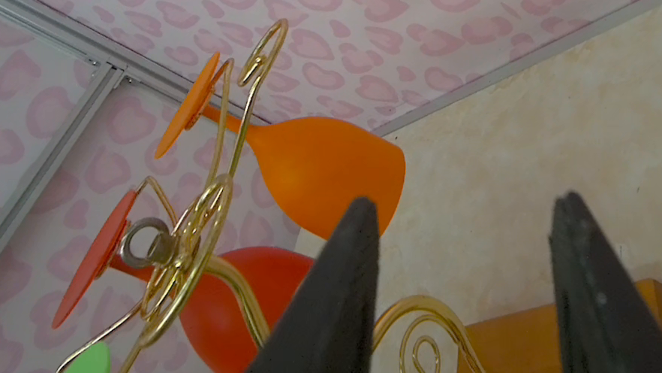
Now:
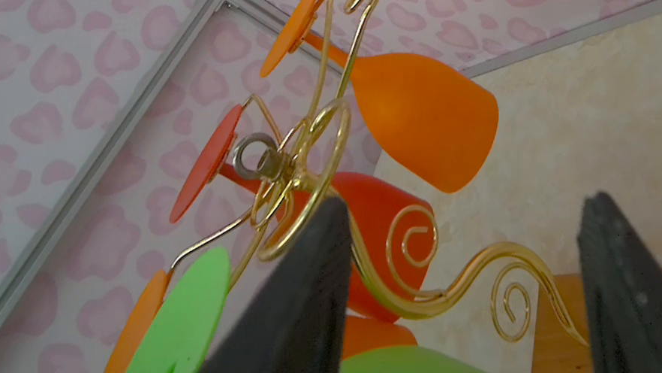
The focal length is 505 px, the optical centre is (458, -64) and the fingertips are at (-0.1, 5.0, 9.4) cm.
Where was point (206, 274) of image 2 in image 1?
out of view
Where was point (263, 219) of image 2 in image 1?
[153, 308]
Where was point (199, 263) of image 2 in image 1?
[75, 368]
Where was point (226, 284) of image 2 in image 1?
out of view
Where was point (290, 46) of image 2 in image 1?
[187, 122]
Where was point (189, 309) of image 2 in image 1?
out of view
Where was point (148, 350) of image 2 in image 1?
out of view
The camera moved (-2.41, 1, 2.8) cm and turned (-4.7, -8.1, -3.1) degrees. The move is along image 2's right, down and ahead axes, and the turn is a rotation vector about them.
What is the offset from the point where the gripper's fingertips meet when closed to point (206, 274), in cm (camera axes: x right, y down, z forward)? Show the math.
Same point in image 1: out of view, so can't triangulate
Estimated depth ~ 20.3 cm
Right of the camera ~ -10.2 cm
Down from the camera ~ 12.7 cm
Offset = (right, down, depth) - fingertips = (-10.2, 12.7, 20.3) - (-0.1, 5.0, 9.4) = (-10.1, 7.7, 10.9) cm
Between the fingers? no
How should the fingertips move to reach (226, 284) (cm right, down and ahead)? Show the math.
Same point in image 1: out of view, so can't triangulate
Estimated depth ~ 18.6 cm
Right of the camera ~ -8.6 cm
Down from the camera ~ 12.0 cm
Offset = (right, down, depth) - fingertips = (-8.6, 12.0, 18.6) - (-0.1, 5.0, 9.4) = (-8.5, 7.0, 9.2) cm
Between the fingers? no
